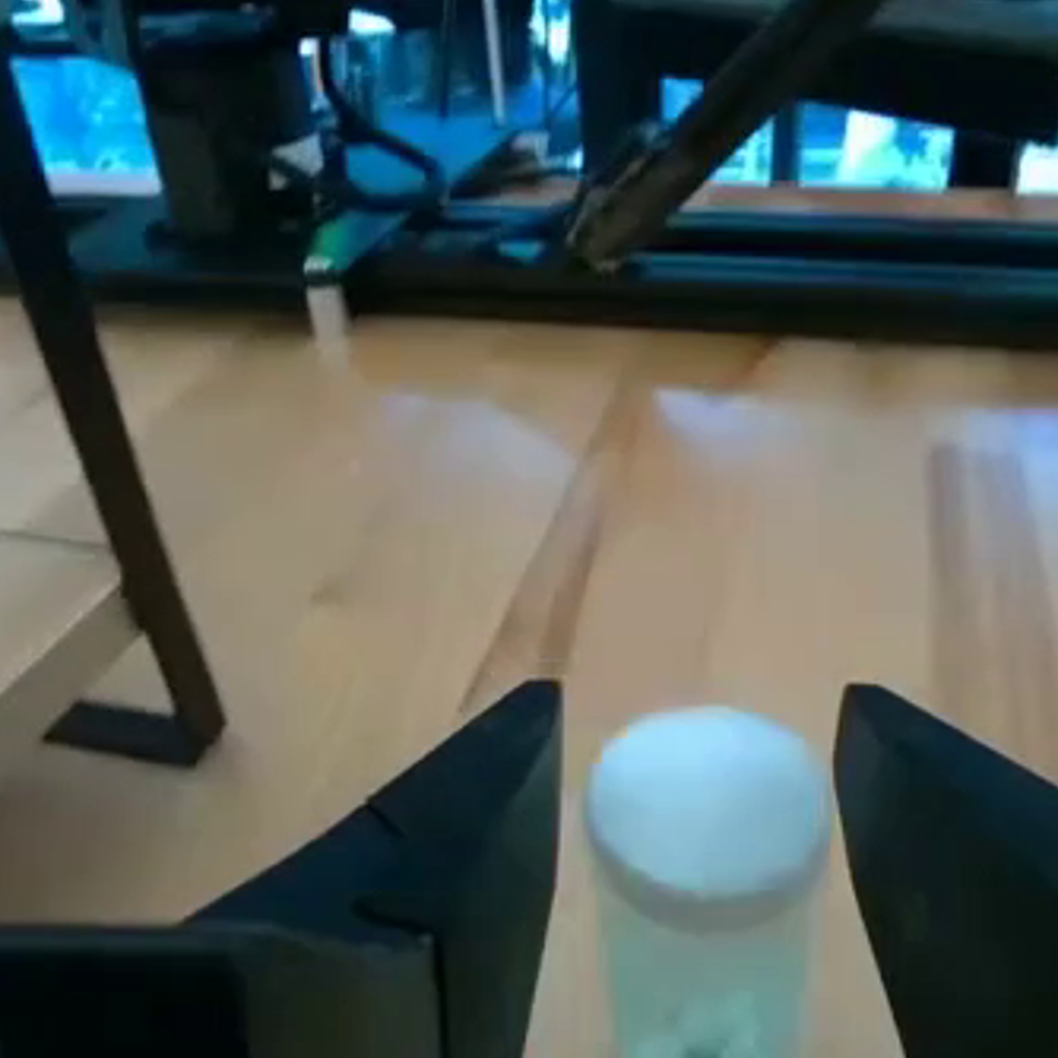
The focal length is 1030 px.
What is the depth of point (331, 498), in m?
0.279
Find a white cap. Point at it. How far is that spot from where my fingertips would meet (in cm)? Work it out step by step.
Where the fingertips would meet: pixel (706, 736), depth ≈ 11.0 cm
White cap: pixel (704, 783), depth ≈ 10.2 cm
Forward = object depth - fingertip depth = 10.2 - 11.0 = -0.8 cm
Right of the fingertips ≈ -0.1 cm
Down from the fingertips ≈ 0.3 cm
Straight-line distance = √(forward² + right² + down²) = √((-0.8)² + (-0.1)² + 0.3²) = 0.9 cm
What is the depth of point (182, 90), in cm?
35.5
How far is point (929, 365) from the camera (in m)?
0.332
